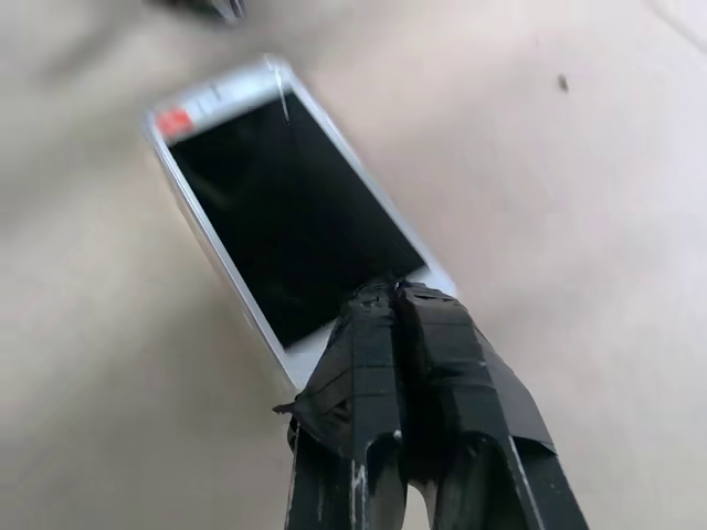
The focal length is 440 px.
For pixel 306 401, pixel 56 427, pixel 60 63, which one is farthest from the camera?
pixel 60 63

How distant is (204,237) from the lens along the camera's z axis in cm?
14.3

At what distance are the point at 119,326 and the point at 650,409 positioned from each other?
16.9 centimetres

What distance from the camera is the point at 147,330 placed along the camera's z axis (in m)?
0.14

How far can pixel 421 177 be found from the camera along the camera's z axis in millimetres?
164

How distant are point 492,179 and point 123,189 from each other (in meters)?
0.14

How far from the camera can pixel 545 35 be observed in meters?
0.19

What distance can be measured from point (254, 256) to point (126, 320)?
47 mm

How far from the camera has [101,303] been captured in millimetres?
142

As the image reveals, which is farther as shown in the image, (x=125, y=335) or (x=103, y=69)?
(x=103, y=69)

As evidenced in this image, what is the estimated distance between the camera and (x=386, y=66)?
0.604 feet

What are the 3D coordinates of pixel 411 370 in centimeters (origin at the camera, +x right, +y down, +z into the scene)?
(1.0, 1.6, 6.6)

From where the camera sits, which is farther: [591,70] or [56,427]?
[591,70]

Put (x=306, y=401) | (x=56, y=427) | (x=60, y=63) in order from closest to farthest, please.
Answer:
(x=306, y=401) < (x=56, y=427) < (x=60, y=63)

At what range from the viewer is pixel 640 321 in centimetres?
14.4

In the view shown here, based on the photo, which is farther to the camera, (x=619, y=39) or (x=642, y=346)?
(x=619, y=39)

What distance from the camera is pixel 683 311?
0.14m

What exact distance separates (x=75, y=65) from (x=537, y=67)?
0.629 ft

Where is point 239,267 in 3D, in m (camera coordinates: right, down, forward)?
(-0.034, 0.001, 0.138)

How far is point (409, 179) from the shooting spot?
0.16m

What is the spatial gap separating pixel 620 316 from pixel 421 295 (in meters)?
0.10

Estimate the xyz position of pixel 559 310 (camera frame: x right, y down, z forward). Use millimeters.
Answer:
(71, 15, 145)

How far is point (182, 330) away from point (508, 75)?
0.540ft
